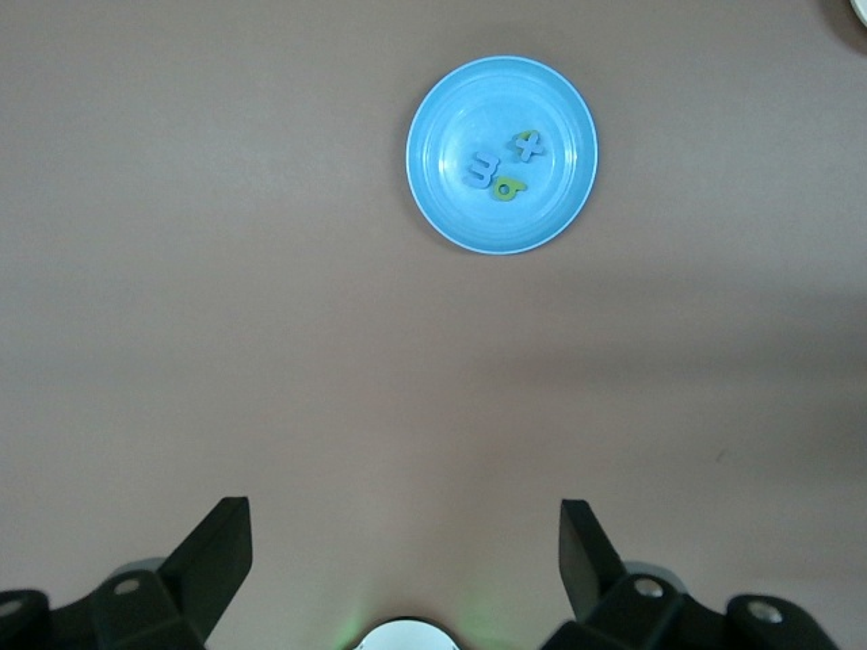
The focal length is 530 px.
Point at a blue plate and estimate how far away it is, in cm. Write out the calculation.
Pixel: (461, 217)
Endpoints: (501, 56), (501, 253)
Apparent span = 253 − 56 = 197 px
Physical span ≈ 19.9 cm
Distance from the camera = focal length × physical span ÷ apparent span = 530 × 19.9 ÷ 197 = 53.5 cm
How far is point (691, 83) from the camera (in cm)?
54.9
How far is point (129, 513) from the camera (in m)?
0.680
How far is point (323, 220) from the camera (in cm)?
59.1
